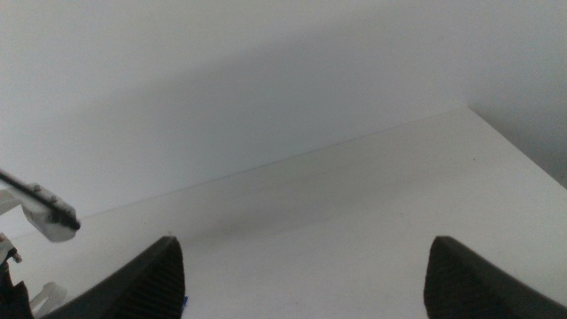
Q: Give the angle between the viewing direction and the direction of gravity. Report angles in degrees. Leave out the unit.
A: 66
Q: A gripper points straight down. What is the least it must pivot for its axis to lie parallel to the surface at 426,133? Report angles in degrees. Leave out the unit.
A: 90
